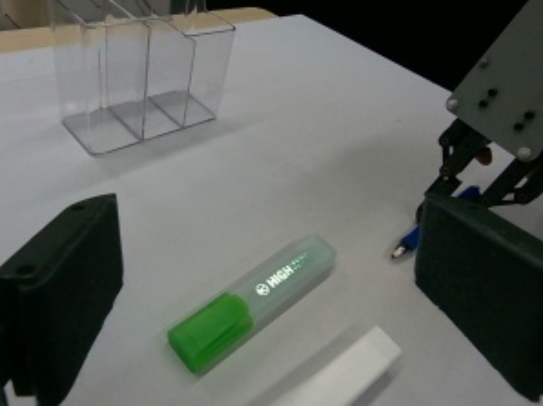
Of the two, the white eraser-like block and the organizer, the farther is the organizer.
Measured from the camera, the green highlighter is 20.1 cm away.
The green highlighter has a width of 2.8 cm.
